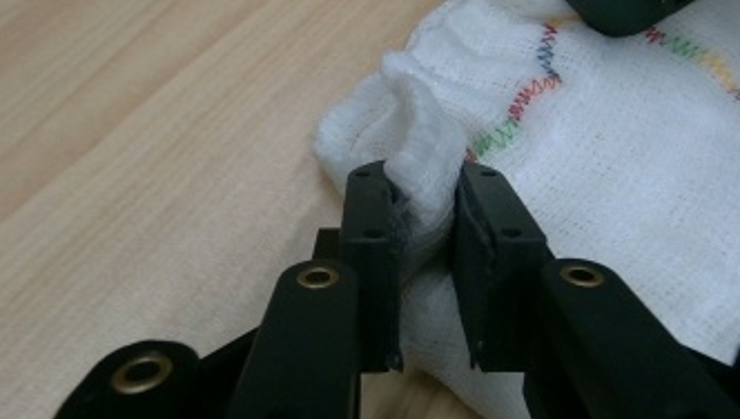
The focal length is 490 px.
[request] Give me the depth of the spot at (255,252). [inches] Just the number.
[reply] 4.4
[request] Depth-wise, the spot at (480,168) or the spot at (235,159): which comes first?
[reply] spot at (480,168)
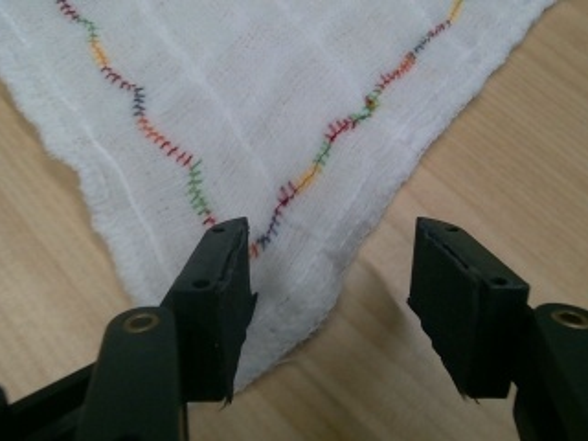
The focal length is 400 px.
[request] Give me the depth of the spot at (364,326). [inches] Just the number.
[reply] 4.4
[request] Depth-wise, the spot at (173,30) or the spot at (98,248): which comes first?
[reply] spot at (98,248)
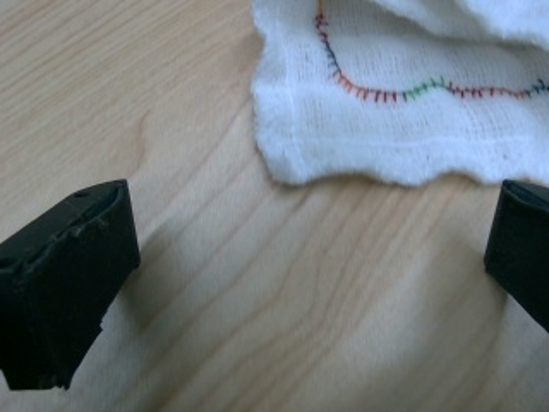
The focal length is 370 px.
[request] Give me the depth of the spot at (52,215). [inches] Just the number.
[reply] 2.8
[request] Depth-wise, the spot at (446,224) or the spot at (105,69): which comes first?
[reply] spot at (446,224)
